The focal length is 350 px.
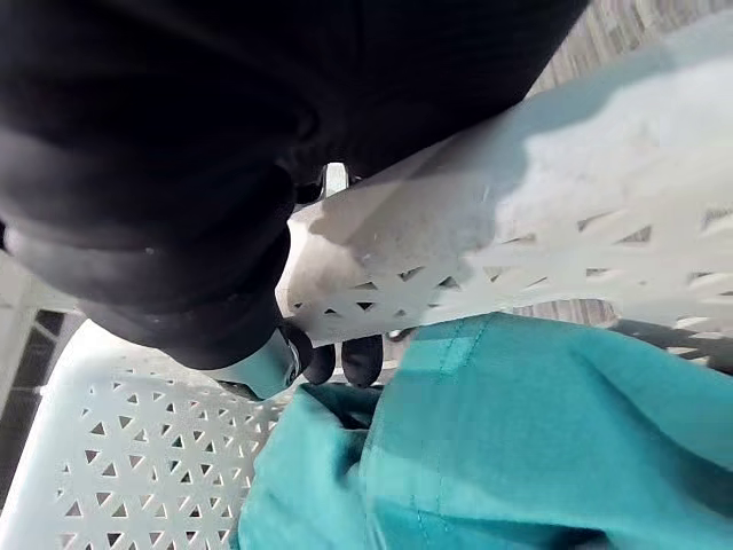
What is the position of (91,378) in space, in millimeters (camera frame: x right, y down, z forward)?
(-111, 37, 144)

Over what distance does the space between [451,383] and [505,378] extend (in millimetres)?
14

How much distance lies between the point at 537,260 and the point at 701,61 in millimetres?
38

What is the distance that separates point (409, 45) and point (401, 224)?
0.035 metres

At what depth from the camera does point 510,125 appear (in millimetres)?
62

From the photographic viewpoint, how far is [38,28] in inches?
1.14

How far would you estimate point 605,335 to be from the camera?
0.087 m

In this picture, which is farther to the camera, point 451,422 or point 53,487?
point 53,487

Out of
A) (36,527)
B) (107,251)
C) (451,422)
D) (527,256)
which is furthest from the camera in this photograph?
(36,527)

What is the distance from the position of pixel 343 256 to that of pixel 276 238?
0.024 m

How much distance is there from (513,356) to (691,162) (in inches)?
2.25

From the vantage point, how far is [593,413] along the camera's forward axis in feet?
0.273

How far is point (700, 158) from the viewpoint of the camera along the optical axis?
51 mm

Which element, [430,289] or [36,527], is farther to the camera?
[36,527]

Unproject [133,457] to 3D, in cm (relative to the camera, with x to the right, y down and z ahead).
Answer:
(-10.0, 7.5, 15.4)

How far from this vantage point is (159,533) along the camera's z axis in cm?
15.5

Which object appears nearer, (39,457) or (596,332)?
(596,332)

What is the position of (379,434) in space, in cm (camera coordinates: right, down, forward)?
(0.7, 4.6, 11.0)

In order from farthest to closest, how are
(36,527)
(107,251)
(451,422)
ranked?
(36,527) → (451,422) → (107,251)

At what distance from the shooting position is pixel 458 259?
0.074m

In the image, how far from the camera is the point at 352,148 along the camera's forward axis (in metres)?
0.069

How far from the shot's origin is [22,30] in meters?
0.030

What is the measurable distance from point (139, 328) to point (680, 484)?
118mm
